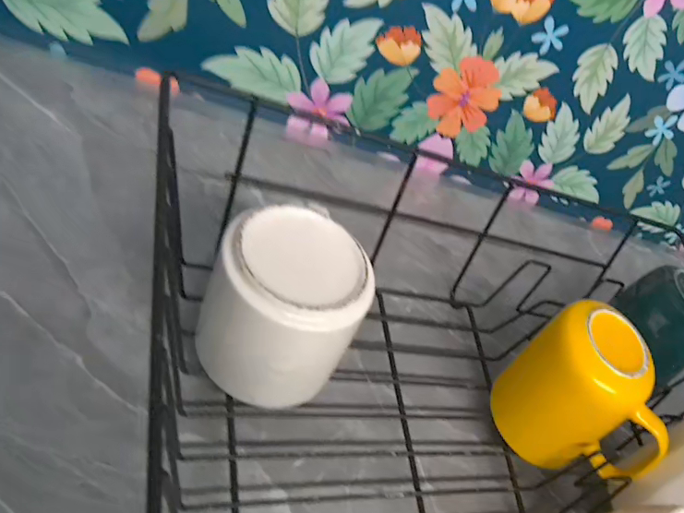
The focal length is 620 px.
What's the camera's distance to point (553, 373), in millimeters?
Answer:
I'd say 373 millimeters.
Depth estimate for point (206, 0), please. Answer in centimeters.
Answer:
Point (206, 0) sits about 54.1 centimeters away.
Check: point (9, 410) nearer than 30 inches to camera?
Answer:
yep
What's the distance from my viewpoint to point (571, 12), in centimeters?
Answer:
Roughly 55.1 centimeters.
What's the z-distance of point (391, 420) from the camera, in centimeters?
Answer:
Approximately 42.6 centimeters.
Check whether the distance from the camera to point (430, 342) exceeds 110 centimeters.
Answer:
nope
